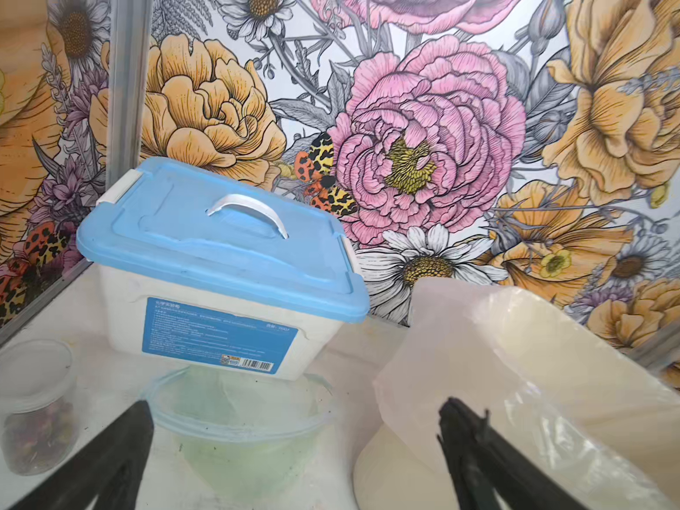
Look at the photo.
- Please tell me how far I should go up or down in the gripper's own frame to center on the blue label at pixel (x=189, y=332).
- Shift 15.3 cm down.
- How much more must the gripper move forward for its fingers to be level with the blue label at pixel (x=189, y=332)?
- It's 21.4 cm.
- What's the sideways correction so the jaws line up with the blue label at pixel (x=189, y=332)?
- 13.5 cm to the left or so.
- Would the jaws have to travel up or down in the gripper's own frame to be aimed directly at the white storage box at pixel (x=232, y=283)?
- The gripper should go down.
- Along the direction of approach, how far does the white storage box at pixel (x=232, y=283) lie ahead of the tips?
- Roughly 19.4 cm ahead of the tips.
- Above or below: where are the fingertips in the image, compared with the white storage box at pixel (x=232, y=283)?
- The fingertips appear below the white storage box at pixel (x=232, y=283) in the image.
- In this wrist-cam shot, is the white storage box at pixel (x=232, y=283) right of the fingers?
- No
